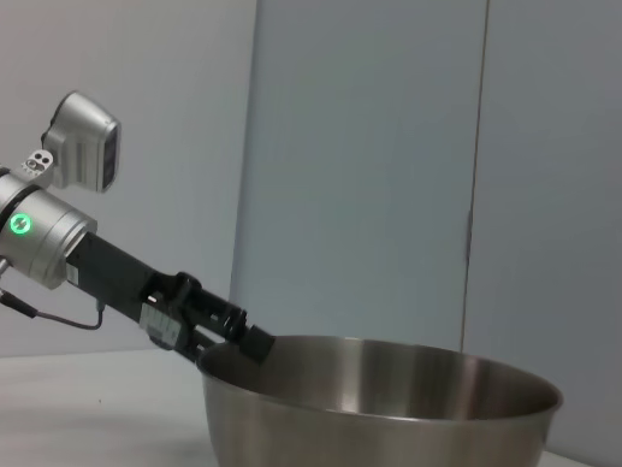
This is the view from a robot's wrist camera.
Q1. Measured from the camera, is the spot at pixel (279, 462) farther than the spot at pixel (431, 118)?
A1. No

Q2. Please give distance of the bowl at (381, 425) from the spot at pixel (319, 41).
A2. 0.616 m

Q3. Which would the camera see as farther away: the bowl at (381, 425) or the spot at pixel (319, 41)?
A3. The spot at pixel (319, 41)

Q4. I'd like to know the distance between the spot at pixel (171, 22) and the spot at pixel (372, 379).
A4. 0.545 m

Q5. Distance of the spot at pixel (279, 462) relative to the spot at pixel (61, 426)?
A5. 0.285 m

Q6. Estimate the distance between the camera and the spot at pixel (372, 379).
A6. 0.543 m

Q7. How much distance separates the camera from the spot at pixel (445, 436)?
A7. 0.350 m

